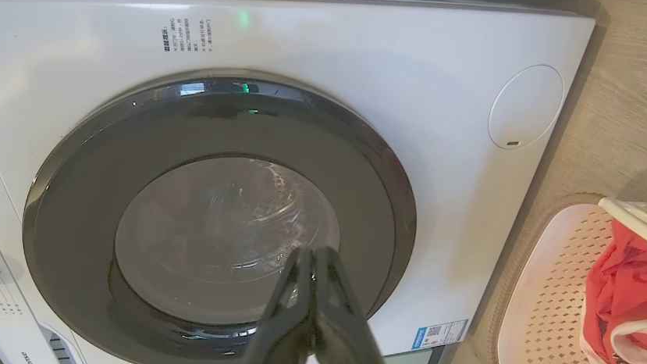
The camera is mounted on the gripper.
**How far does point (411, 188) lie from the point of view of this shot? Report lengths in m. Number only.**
0.501

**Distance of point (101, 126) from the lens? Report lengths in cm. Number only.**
37.3

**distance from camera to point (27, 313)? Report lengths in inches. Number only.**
19.9

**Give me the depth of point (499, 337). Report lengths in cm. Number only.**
50.1

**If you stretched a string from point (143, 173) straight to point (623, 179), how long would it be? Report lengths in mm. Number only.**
580

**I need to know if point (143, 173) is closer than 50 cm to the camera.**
Yes

